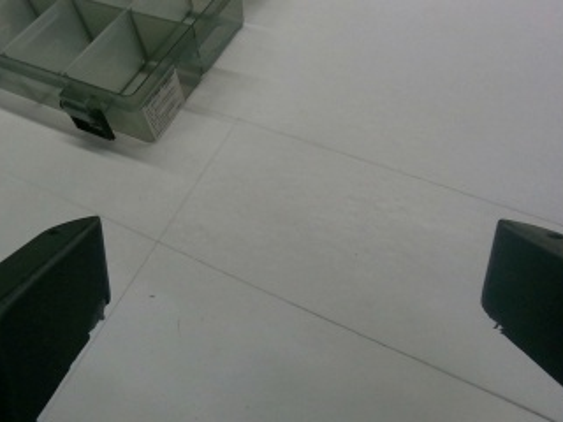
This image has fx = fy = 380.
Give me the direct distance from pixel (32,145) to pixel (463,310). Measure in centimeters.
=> 26.4
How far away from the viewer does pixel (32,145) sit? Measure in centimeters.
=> 23.4
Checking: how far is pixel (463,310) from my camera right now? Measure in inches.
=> 7.2
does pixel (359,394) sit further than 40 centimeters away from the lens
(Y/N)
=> N
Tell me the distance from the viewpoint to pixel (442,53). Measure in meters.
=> 0.265
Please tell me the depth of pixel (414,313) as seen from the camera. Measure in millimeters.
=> 181
